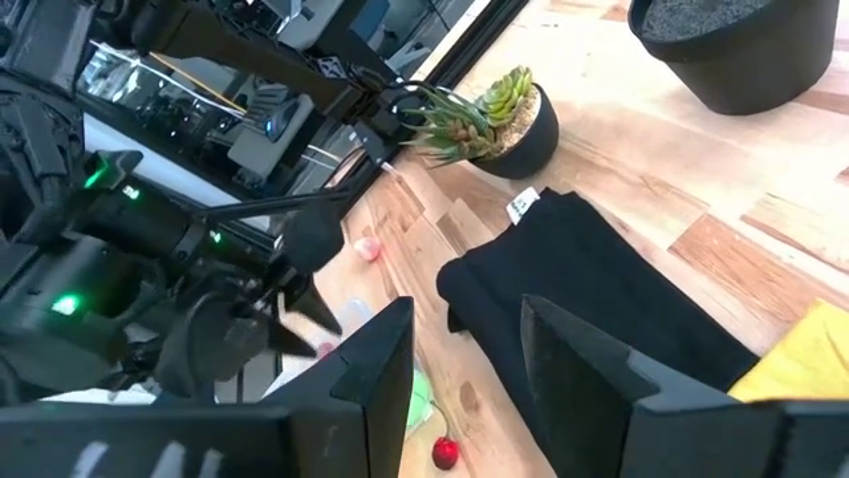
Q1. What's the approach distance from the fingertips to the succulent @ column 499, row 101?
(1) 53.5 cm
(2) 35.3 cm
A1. (2)

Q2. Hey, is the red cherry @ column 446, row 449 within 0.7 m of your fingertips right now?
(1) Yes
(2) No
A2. (1)

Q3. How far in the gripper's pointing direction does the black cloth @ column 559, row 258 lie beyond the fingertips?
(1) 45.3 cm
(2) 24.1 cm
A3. (2)

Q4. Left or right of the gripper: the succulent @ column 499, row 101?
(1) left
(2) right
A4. (2)

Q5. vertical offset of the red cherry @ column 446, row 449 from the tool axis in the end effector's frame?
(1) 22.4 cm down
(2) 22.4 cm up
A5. (1)

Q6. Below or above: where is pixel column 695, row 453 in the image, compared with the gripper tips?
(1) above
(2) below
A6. (2)

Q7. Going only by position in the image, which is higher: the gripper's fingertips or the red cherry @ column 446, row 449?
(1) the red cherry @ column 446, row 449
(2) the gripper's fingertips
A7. (2)

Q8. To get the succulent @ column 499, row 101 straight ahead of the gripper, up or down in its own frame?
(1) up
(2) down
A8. (1)

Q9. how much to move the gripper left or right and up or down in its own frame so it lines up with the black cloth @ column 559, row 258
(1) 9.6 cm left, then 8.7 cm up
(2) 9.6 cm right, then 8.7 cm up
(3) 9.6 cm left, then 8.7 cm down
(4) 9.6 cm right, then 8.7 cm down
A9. (4)

